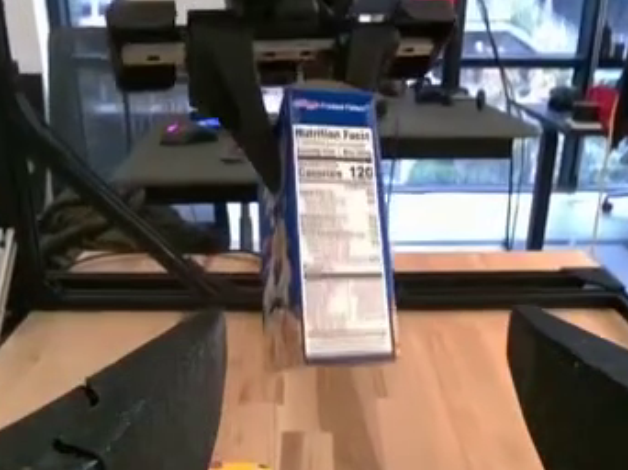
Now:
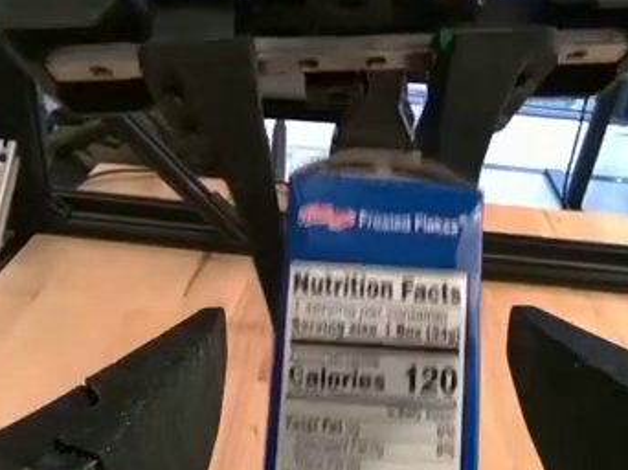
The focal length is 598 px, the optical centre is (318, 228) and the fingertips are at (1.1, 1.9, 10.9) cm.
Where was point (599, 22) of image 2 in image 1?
[420, 34]
